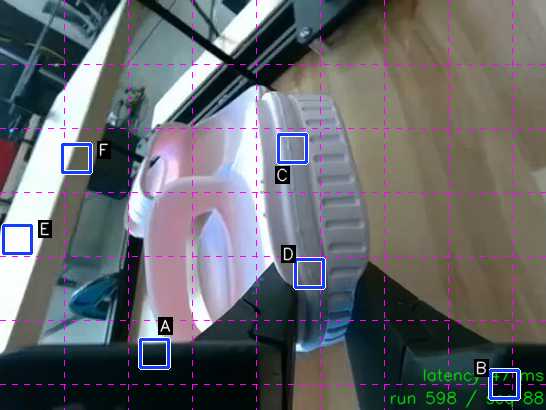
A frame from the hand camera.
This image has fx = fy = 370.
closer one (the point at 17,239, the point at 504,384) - the point at 504,384
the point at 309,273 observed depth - 3in
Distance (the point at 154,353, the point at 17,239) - 11in
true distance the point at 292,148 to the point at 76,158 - 7in
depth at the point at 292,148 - 4in
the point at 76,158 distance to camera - 9in
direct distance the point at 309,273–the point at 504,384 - 2in
